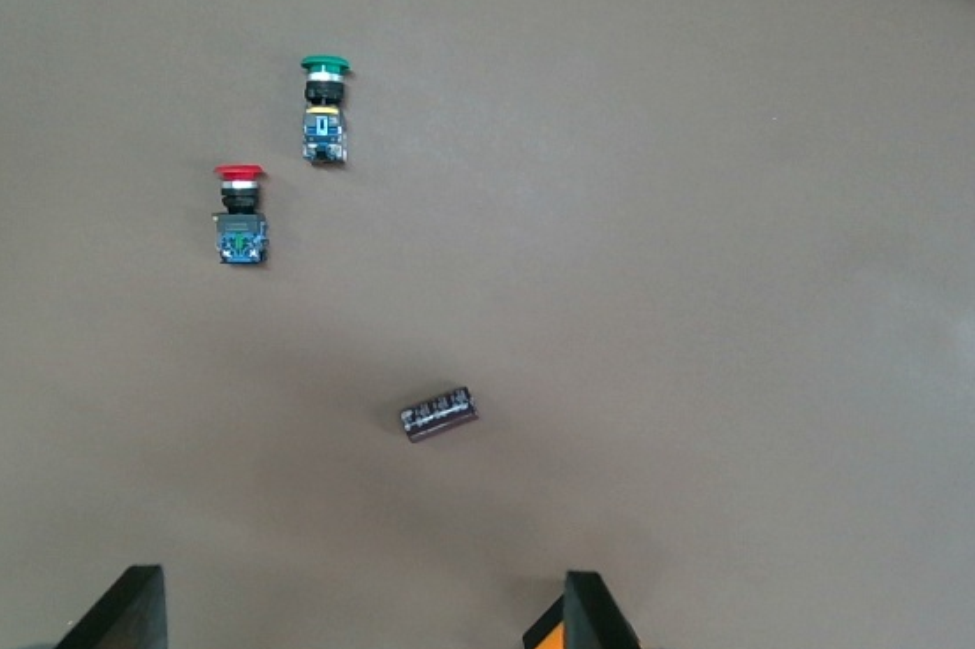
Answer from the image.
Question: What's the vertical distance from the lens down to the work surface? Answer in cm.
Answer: 57.9 cm.

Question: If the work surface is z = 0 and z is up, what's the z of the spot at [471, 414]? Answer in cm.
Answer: 1.8 cm.

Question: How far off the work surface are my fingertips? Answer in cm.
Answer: 42.7 cm.

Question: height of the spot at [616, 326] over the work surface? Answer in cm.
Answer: 0.0 cm.

